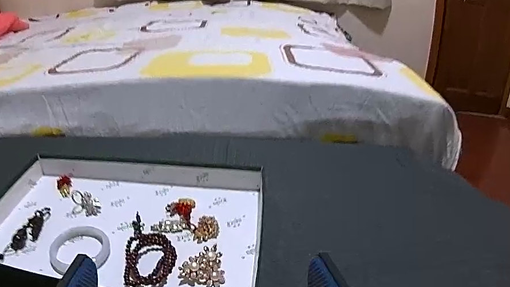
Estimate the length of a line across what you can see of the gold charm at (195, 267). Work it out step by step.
Physical size: about 4.0 cm
Edge pixels: (179, 270), (220, 265)
Apparent size = sqrt((220 - 179)^2 + (270 - 265)^2) = 41 px
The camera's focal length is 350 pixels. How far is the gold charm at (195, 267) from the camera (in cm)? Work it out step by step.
Distance from the camera = focal length * physical size / apparent size = 350 * 4.0 / 41 = 34.1 cm
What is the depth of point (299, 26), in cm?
119.9
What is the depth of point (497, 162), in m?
1.432
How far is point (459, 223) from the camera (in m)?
0.374
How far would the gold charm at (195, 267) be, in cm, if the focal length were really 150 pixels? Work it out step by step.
Distance from the camera = focal length * physical size / apparent size = 150 * 4.0 / 41 = 14.6 cm
